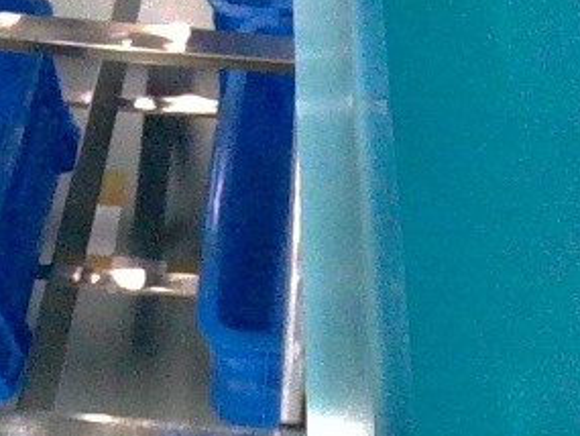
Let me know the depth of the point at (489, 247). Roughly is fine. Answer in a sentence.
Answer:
The estimated depth of the point at (489, 247) from the camera is 20 centimeters.
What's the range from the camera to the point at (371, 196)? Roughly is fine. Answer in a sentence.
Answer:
The distance from the camera to the point at (371, 196) is 8 centimeters.
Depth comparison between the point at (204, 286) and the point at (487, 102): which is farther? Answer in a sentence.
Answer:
Between the point at (204, 286) and the point at (487, 102), the more distant from the lens is the point at (204, 286).
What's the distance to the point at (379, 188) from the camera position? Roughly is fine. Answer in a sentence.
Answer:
The point at (379, 188) is at a depth of 8 centimeters.
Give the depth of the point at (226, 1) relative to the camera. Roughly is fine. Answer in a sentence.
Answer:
Relative to the camera, the point at (226, 1) sits at a depth of 75 centimeters.
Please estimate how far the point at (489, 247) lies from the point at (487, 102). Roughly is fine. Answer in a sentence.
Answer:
The actual distance between the point at (489, 247) and the point at (487, 102) is close to 4 centimeters.
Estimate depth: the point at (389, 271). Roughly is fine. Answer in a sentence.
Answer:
In this image, the depth of the point at (389, 271) is roughly 8 centimeters.
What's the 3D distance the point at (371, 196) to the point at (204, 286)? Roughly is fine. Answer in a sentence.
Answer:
Measured in 3D, the distance from the point at (371, 196) to the point at (204, 286) is 50 centimeters.
